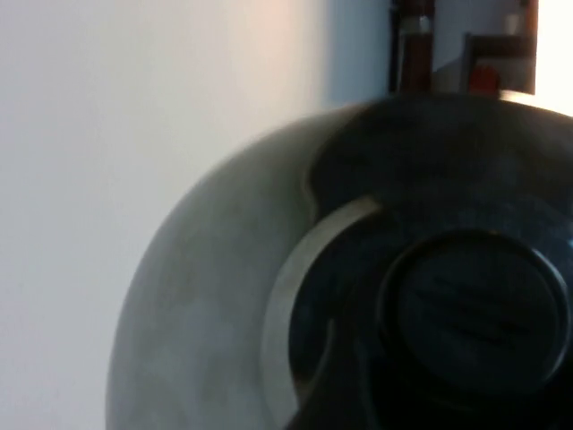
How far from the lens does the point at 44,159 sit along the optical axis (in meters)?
0.65

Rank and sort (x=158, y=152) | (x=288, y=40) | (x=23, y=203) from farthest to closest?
(x=288, y=40) > (x=158, y=152) > (x=23, y=203)

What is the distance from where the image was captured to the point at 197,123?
879 mm

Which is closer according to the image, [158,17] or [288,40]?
[158,17]

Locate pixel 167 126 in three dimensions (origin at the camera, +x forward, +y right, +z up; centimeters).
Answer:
(82.4, -18.4, 13.9)

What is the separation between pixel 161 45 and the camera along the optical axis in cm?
81.2

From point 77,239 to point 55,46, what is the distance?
241 mm

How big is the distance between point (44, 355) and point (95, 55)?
38.9 centimetres

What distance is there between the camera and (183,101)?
2.793 feet

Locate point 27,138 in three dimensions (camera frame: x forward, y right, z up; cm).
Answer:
(63.5, -30.6, 9.3)

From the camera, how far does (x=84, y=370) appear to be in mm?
729

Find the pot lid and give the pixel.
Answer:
[215, 296]

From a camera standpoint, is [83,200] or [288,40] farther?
[288,40]

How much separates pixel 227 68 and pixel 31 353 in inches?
21.93

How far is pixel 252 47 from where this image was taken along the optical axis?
1.00m

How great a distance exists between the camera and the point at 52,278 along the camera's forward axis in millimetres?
666

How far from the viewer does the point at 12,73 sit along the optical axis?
2.023 ft

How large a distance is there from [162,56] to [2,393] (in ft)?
1.66
